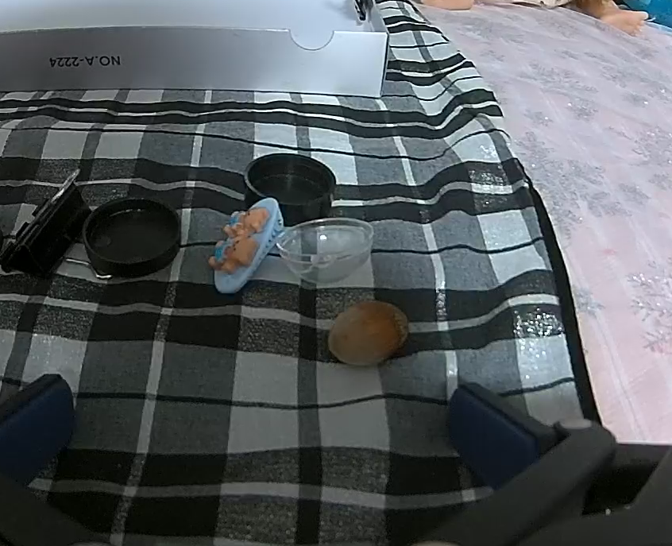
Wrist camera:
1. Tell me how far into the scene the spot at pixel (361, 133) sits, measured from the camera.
The depth is 263 millimetres.
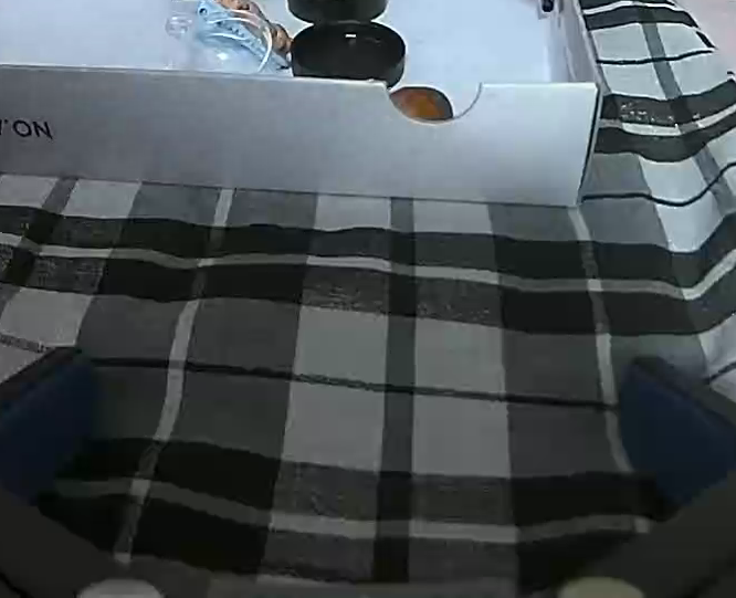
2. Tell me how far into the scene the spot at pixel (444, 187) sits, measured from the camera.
The depth is 194 millimetres.
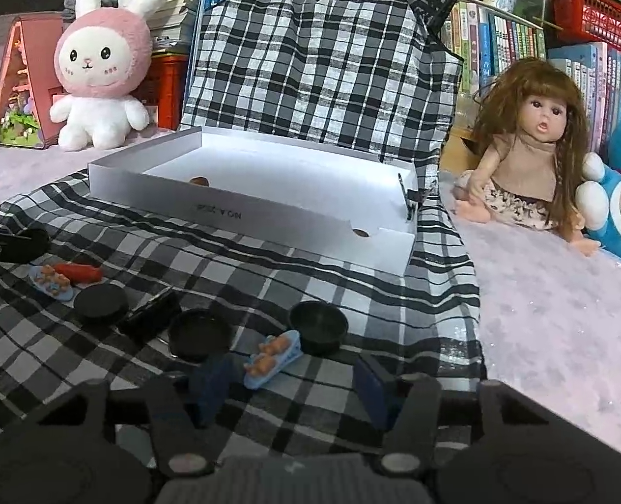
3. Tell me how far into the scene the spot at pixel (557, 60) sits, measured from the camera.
The depth is 434 millimetres.
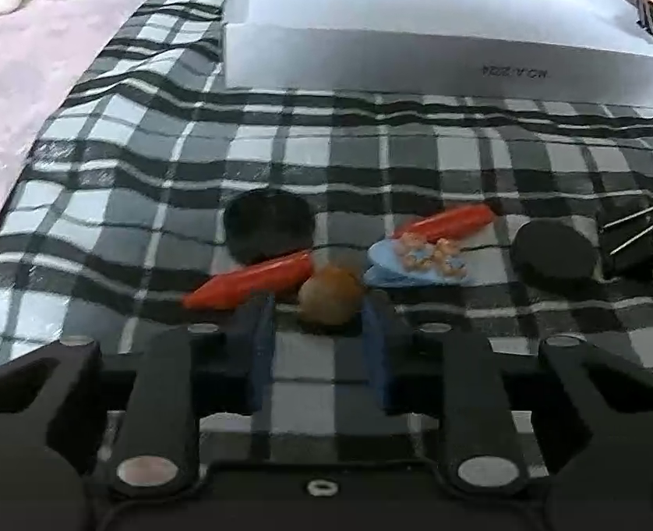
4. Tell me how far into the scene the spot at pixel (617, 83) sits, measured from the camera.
The depth is 291 millimetres.
